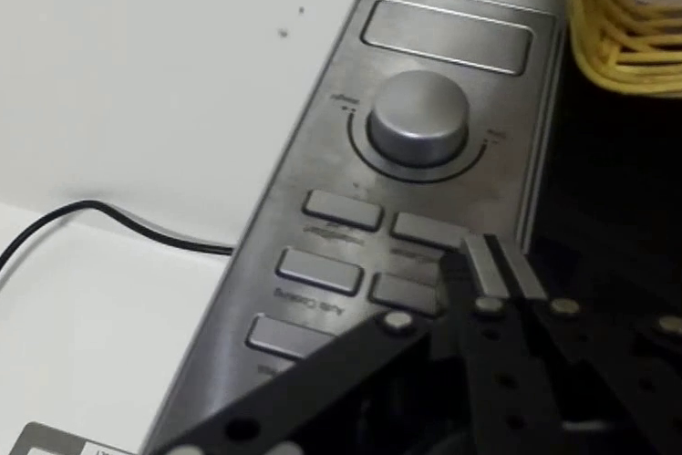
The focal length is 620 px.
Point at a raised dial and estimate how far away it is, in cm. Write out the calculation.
Position in the image: (418, 112)
Opposite edges: (368, 117), (468, 121)
Apparent size = √((468 − 368)² + (121 − 117)²) = 100 px
True size ≈ 3.1 cm
Depth = focal length × true size / apparent size = 620 × 3.1 / 100 = 19.2 cm
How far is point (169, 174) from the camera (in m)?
0.441
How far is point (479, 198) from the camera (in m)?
0.189
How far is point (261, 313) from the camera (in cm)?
16.7
